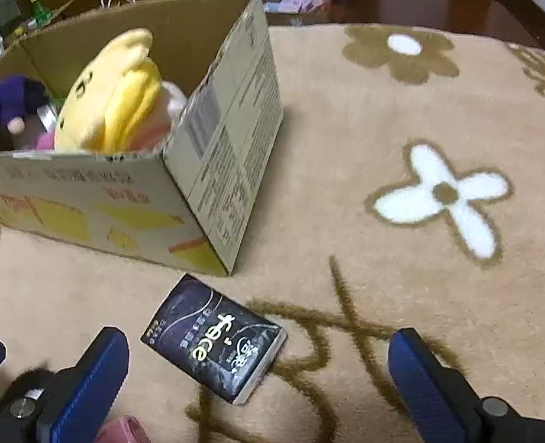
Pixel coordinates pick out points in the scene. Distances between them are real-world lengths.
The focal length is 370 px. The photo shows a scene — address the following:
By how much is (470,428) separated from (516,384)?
0.436 ft

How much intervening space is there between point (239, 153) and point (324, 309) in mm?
97

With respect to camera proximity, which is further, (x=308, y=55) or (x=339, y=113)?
(x=308, y=55)

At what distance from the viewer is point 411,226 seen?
215 mm

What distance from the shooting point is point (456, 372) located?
84mm

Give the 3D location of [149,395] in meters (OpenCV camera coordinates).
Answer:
(-0.070, 0.099, 0.183)

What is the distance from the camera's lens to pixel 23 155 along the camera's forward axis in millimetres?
144

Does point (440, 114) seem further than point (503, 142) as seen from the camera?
Yes

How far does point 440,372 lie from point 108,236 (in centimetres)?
19.6

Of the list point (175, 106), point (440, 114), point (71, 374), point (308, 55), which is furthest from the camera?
point (308, 55)

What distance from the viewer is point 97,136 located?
0.173m

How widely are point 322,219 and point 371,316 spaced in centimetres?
6.9

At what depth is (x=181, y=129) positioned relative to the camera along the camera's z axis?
0.134 m

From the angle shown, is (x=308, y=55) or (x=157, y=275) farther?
(x=308, y=55)

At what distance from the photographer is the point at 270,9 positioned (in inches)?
41.61

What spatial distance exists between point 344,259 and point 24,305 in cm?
23.2

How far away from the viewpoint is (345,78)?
301 mm

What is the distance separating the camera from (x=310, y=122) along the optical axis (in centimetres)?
27.8

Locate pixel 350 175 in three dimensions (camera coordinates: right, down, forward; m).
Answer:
(0.053, -0.032, 0.245)

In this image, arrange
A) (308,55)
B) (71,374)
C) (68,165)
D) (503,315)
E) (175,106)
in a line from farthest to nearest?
(308,55)
(175,106)
(503,315)
(68,165)
(71,374)

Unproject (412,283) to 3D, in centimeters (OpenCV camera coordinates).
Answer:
(7.9, 3.5, 19.4)

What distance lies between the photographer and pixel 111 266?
233 millimetres

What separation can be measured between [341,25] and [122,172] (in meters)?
0.314
